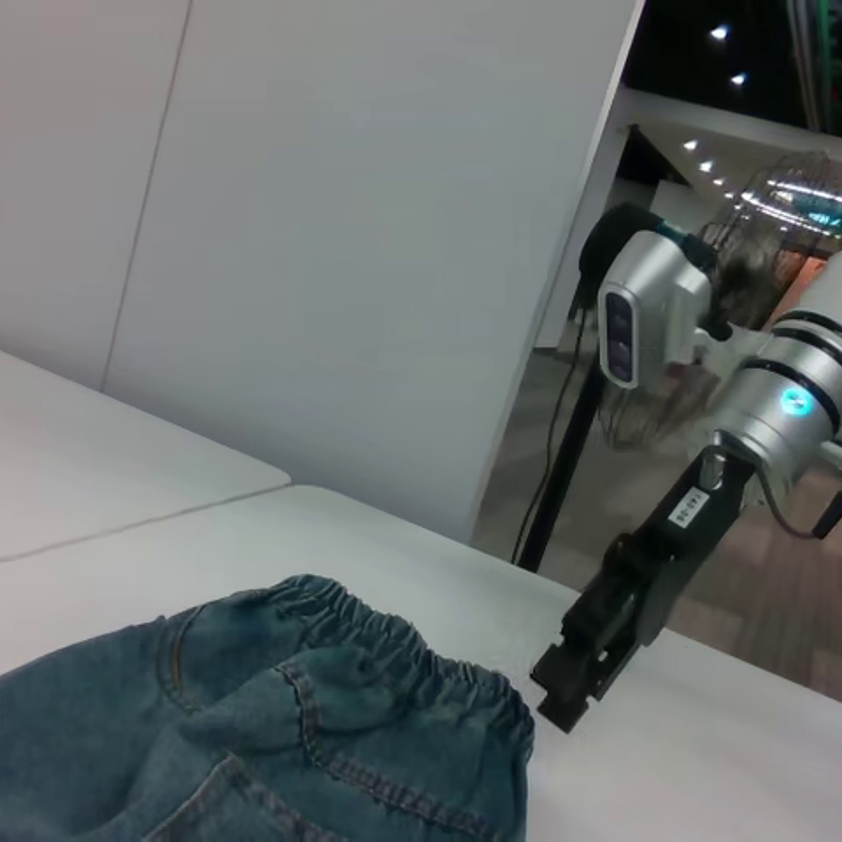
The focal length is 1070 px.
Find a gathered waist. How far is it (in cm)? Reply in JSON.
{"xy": [397, 674], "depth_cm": 47.9}
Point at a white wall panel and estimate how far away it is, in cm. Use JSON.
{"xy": [346, 230], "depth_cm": 92.4}
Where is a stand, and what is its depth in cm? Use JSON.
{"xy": [567, 460], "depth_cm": 172.5}
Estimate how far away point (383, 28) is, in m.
0.898
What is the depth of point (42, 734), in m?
0.406
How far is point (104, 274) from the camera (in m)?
1.017
